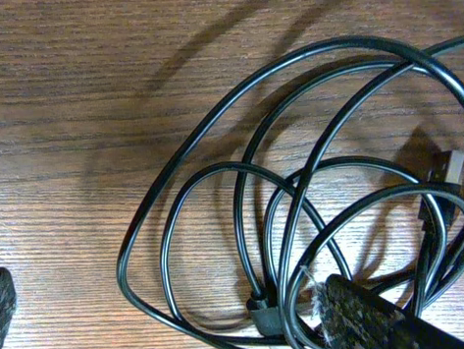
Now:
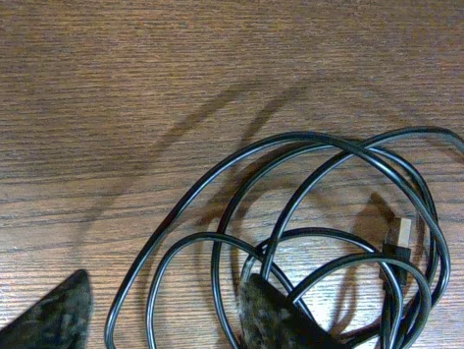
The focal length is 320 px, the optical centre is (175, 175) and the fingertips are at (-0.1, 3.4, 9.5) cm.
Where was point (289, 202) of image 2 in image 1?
[327, 128]
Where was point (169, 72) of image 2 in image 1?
out of view
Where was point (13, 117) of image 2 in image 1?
[8, 24]
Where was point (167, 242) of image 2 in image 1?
[184, 174]
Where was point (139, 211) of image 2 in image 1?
[154, 139]
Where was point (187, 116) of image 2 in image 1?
[211, 26]
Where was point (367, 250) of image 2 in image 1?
[411, 180]
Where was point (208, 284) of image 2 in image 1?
[229, 222]
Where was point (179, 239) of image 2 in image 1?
[197, 171]
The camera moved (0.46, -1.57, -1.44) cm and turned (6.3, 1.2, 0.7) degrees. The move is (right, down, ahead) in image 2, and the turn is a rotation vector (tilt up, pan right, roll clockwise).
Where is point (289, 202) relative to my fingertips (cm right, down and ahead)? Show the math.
Match in image 1: (327, 128)
Lens distortion: small
Without the rotation = (327, 128) rotated by (-6.3, -1.2, -0.7) degrees = (317, 162)
Parallax in y = 162 - 202 = -40 px
Pixels from centre = 162 - 175 = -13 px
Depth = (focal length * move down - pixels from centre * move ahead) / parallax = (320 * (-1.57) - (-13) * (-1.44)) / (-40) = (-502.4 - 18.72) / (-40) = -521.12 / (-40) = 13.0 cm
Right of the camera = (x - centre x) * depth / focal length = (289 - 175) * 13.0 / 320 = 4.6 cm
Down from the camera = (y - centre y) * depth / focal length = (202 - 175) * 13.0 / 320 = 1.1 cm
Offset = (right, down, depth) - fingertips = (4.6, 1.1, 13.0) - (-0.1, 3.4, 9.5) = (4.7, -2.3, 3.5) cm
Between the fingers? no
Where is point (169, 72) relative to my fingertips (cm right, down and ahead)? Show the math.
Match in image 1: out of view, so can't triangulate
Depth by eye ~ 12.9 cm
Right of the camera = (x - centre x) * depth / focal length = (169 - 175) * 12.9 / 320 = -0.2 cm
Down from the camera = (y - centre y) * depth / focal length = (72 - 175) * 12.9 / 320 = -4.2 cm
Offset = (right, down, depth) - fingertips = (-0.2, -4.2, 12.9) - (-0.1, 3.4, 9.5) = (-0.1, -7.6, 3.4) cm
Between the fingers? no
